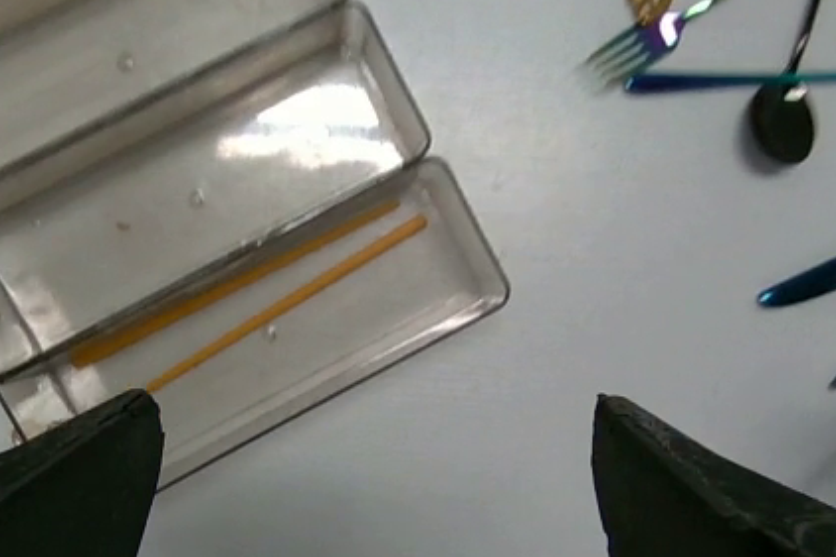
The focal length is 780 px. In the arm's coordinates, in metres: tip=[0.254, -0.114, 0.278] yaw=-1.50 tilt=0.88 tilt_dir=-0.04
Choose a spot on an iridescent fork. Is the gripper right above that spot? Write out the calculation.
Iridescent fork: at (628, 52)
Going straight down, the gripper lands at: (331, 349)
Error right in the picture: about 0.161 m
Error up in the picture: about 0.162 m
Picture right, in the arm's axes = (cos(yaw), sin(yaw)) = (cos(-1.50), sin(-1.50)) = (0.071, -0.997)
Picture up, in the arm's axes = (-sin(yaw), cos(yaw)) = (0.997, 0.071)
Move = error right * picture right + error up * picture up = 0.161 * (0.071, -0.997) + 0.162 * (0.997, 0.071) = (0.173, -0.149) m
Goal = tip + move = (0.254, -0.114) + (0.173, -0.149) = (0.427, -0.263) m
Length of the move = sqrt(0.173^2 + (-0.149)^2) = 0.228 m
Lined up (within 0.02 m)? 0.228 >= 0.02, so no
